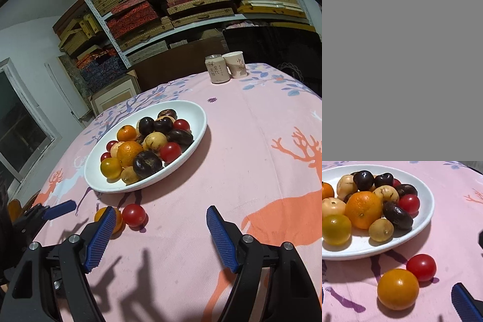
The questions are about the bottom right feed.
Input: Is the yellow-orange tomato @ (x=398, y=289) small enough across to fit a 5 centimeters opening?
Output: yes
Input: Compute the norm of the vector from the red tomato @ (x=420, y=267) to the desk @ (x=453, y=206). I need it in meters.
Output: 0.174 meters
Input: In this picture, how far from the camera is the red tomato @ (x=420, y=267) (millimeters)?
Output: 150 millimeters
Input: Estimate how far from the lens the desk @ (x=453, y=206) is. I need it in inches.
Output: 10.6 inches
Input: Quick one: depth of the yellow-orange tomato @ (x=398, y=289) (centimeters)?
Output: 12.1 centimeters
